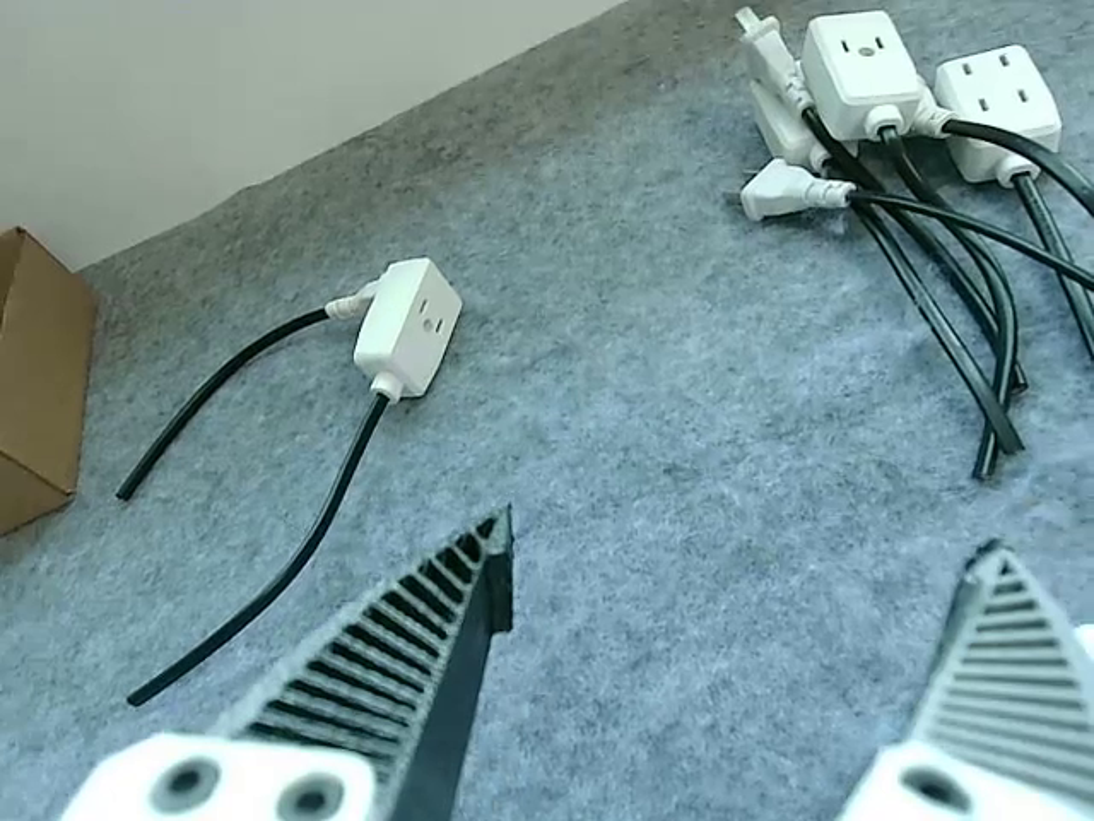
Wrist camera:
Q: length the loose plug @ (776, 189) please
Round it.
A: ~4 cm
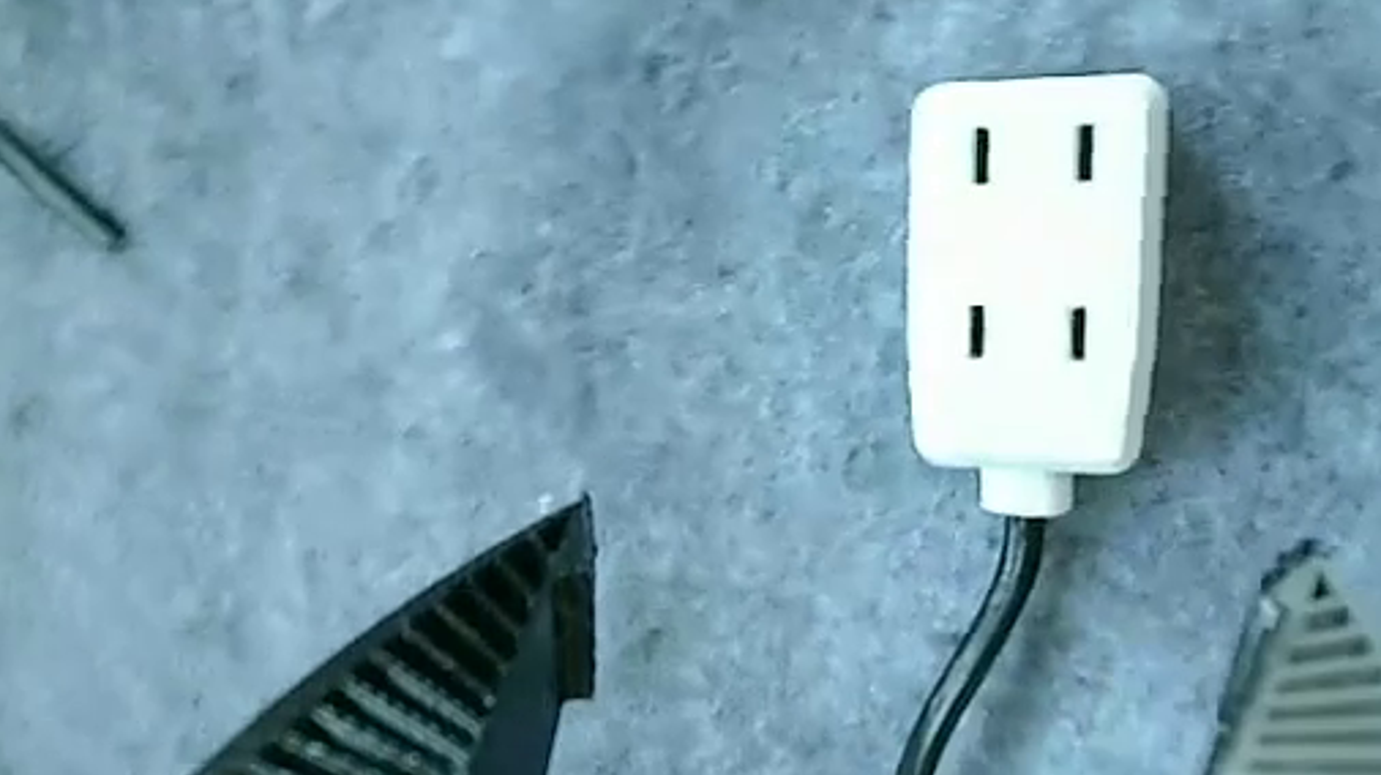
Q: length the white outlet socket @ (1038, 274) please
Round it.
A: ~5 cm
